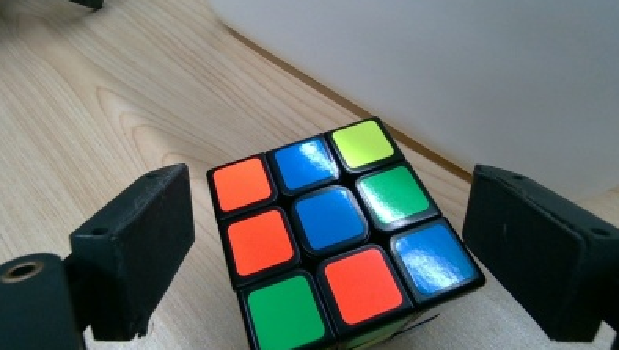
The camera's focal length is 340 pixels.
[INFO] nearer the camera, point [597, 214] or the puzzle cube at pixel [338, 242]: puzzle cube at pixel [338, 242]
[INFO] nearer of point [418, 316] and point [109, 60]: point [418, 316]
[INFO] point [167, 61] depth (mm): 214
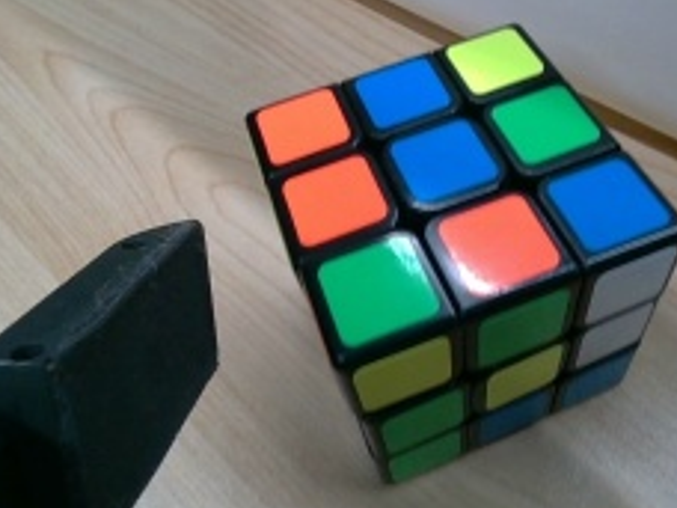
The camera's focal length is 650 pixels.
[INFO] nearer the camera, point [455, 209] or point [69, 399]: point [69, 399]
[INFO] nearer of point [518, 120] and point [396, 37]: point [518, 120]
[INFO] point [132, 378] depth (mm): 78
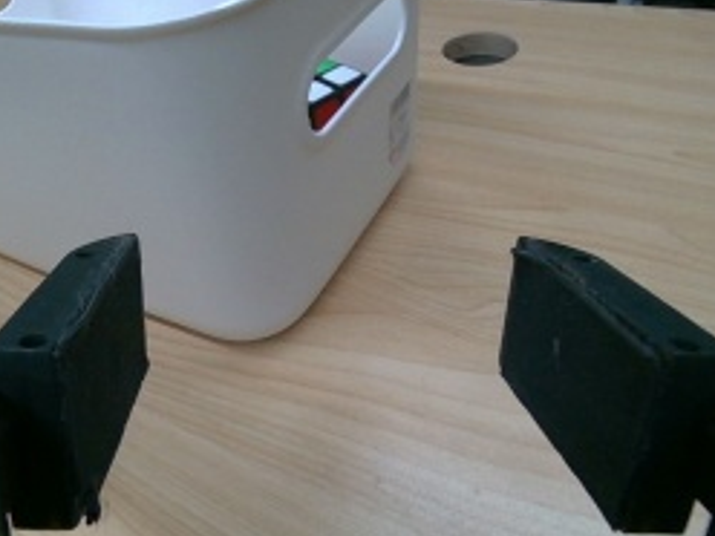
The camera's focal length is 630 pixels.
[INFO] nearer the camera, point [480, 136] or the cube at pixel [332, 87]: cube at pixel [332, 87]
[INFO] nearer of point [387, 465] and the bin at pixel [139, 148]: bin at pixel [139, 148]
[INFO] point [59, 243] depth (mm): 267
